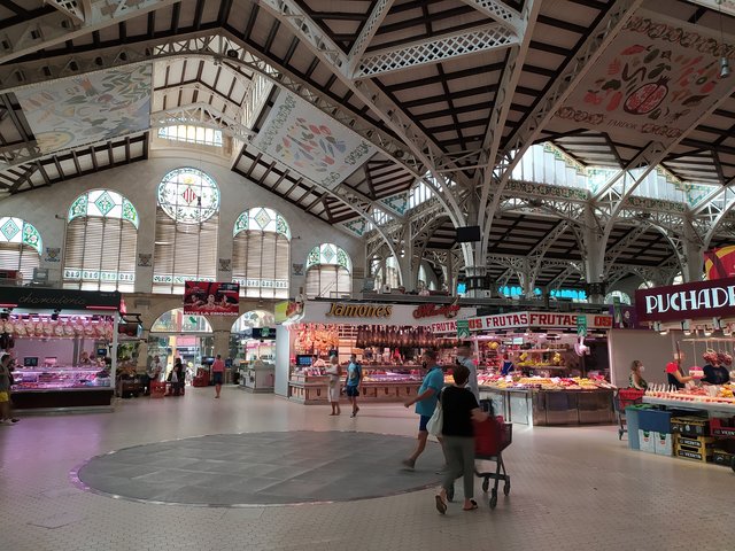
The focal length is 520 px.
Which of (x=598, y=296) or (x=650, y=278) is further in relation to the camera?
(x=650, y=278)

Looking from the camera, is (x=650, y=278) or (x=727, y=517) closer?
(x=727, y=517)

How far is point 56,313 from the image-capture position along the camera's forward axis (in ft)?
46.0

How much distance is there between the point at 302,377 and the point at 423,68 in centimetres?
977

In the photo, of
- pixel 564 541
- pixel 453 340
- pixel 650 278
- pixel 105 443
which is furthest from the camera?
pixel 650 278

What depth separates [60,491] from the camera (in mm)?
5617

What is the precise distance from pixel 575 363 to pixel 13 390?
14547 millimetres

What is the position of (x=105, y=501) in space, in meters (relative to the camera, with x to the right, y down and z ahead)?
(-2.64, 2.27, 5.25)

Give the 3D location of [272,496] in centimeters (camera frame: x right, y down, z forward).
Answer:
(-98, 228, 539)

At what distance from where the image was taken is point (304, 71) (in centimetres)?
1683

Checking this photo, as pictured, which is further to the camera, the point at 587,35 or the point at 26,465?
the point at 587,35

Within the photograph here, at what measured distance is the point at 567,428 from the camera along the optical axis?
425 inches

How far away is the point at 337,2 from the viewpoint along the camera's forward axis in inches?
472

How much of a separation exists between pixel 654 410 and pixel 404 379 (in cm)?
987

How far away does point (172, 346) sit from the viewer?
98.5 ft

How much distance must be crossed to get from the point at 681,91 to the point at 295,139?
43.6 feet

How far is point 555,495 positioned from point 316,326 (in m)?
12.7

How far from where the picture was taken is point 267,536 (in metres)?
4.23

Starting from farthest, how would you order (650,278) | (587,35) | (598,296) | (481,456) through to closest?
1. (650,278)
2. (598,296)
3. (587,35)
4. (481,456)

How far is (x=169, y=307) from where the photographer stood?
89.4 feet

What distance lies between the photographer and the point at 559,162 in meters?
24.0

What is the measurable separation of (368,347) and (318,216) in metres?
14.7

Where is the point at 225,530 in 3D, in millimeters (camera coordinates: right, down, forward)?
(-1185, 2134, 4359)
